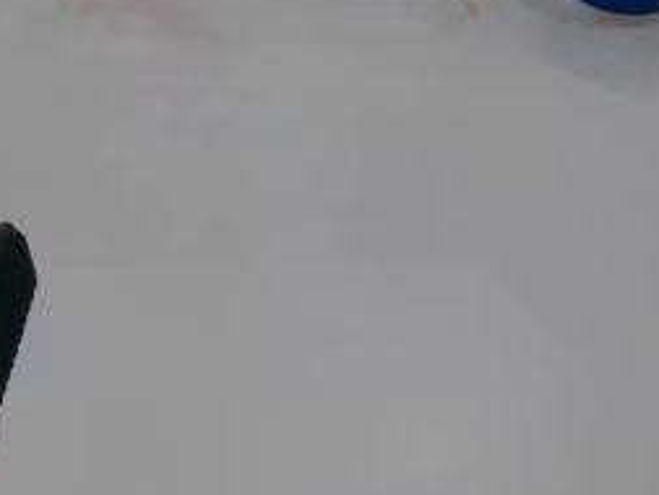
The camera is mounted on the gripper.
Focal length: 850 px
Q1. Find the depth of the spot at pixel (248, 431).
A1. 10.7 in

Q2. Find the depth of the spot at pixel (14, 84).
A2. 16.7 in

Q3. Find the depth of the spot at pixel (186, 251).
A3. 13.2 in

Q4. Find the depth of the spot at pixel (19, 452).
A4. 10.3 in

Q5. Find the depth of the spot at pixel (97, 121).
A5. 15.8 in

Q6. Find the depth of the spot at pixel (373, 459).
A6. 10.5 in

